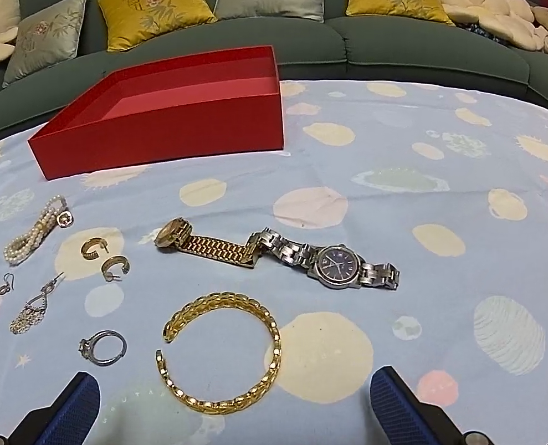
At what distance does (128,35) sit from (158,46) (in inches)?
10.35

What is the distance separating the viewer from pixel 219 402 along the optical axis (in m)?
0.122

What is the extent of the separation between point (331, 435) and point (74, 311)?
14.9 centimetres

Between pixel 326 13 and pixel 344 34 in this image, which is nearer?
pixel 344 34

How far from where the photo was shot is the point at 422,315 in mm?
151

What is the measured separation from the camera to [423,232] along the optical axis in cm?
19.6

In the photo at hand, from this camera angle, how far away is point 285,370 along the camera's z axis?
0.442 feet

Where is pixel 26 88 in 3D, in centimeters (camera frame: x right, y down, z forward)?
(-83.8, -51.6, 90.7)

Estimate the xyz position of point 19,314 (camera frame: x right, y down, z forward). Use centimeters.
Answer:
(-15.7, 5.2, 16.2)

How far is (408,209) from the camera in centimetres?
21.4

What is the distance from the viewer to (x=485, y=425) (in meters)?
0.104

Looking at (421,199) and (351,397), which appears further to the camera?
(421,199)

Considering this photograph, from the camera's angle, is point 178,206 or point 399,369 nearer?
point 399,369

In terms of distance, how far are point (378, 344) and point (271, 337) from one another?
4.9 centimetres

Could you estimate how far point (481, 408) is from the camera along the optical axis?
4.35 inches

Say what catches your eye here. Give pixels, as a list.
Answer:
- gold bangle [223,351]

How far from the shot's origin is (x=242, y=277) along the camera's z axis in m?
0.178

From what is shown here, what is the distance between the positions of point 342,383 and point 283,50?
0.918 meters
